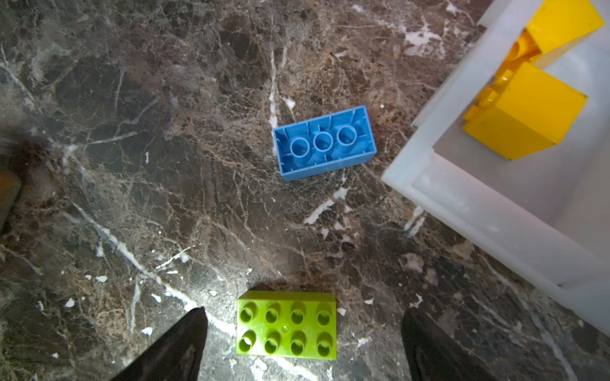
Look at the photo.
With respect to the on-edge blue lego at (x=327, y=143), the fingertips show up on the left side of the frame.
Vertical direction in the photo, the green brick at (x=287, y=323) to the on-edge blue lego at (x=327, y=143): up.
